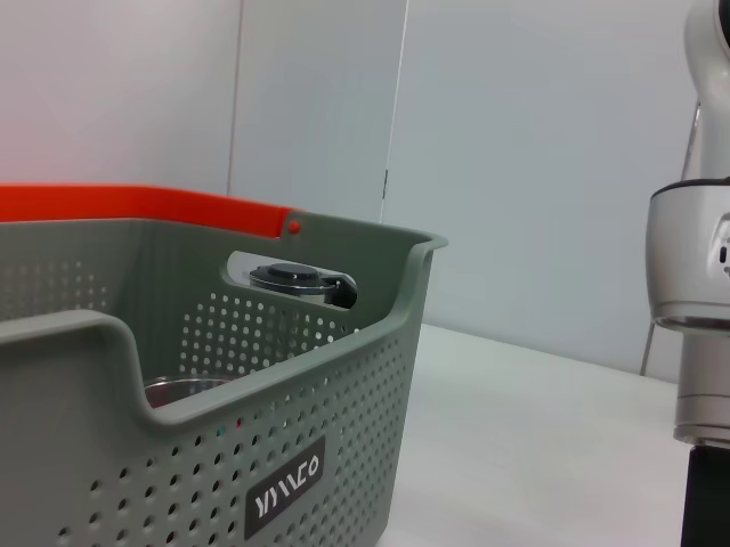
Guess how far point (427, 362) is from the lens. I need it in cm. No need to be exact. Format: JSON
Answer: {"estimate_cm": 81}
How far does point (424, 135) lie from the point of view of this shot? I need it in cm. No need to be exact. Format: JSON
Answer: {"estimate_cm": 96}
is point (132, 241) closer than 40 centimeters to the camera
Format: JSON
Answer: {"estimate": false}
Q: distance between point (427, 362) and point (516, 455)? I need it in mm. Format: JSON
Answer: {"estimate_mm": 237}
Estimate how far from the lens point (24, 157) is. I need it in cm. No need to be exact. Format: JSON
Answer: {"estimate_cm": 47}
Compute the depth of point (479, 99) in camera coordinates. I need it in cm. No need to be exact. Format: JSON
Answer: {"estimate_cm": 92}
